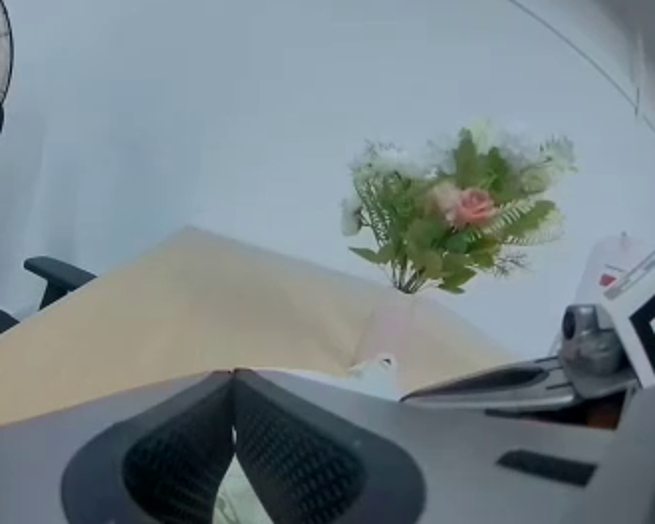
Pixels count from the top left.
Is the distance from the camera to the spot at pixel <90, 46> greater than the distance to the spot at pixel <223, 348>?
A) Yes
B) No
A

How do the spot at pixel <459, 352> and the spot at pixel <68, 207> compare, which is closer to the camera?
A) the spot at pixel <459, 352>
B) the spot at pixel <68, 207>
A

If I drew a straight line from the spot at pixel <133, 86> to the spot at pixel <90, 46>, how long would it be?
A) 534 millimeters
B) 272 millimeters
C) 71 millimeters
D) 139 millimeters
B

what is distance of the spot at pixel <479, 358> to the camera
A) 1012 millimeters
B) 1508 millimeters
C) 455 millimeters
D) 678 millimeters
D

